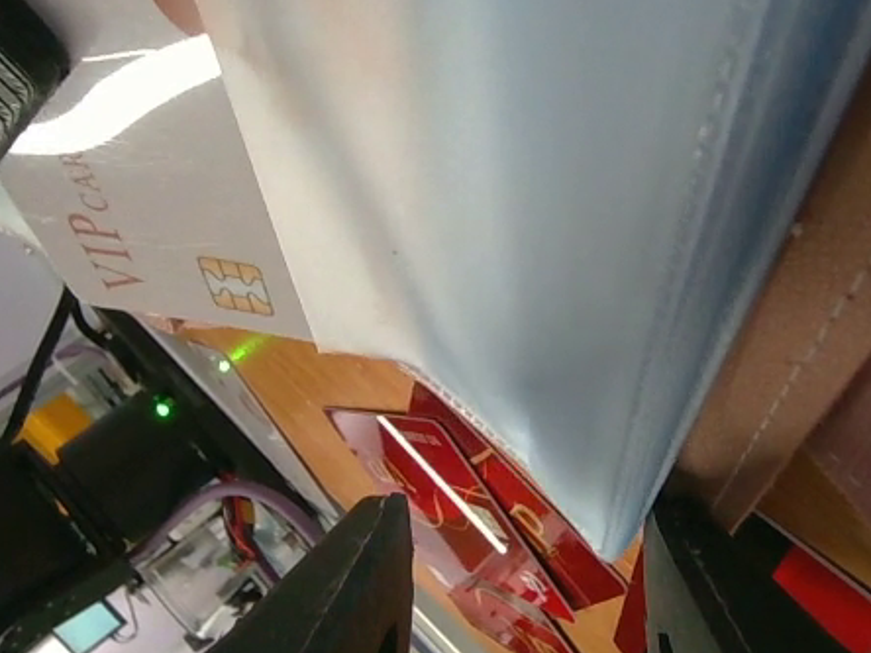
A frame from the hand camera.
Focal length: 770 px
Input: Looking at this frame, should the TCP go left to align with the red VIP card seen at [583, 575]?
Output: Nope.
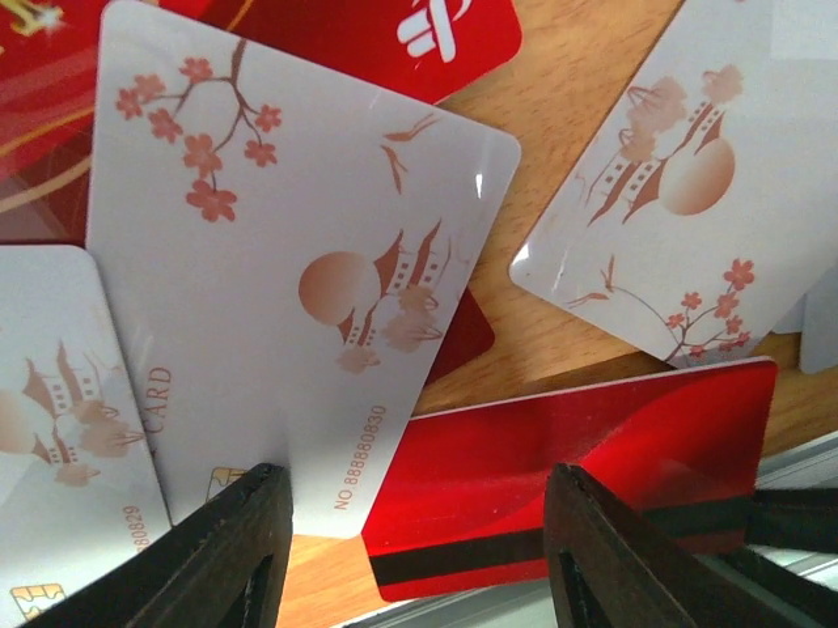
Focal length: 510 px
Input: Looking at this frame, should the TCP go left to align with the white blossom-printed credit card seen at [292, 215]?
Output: Yep.
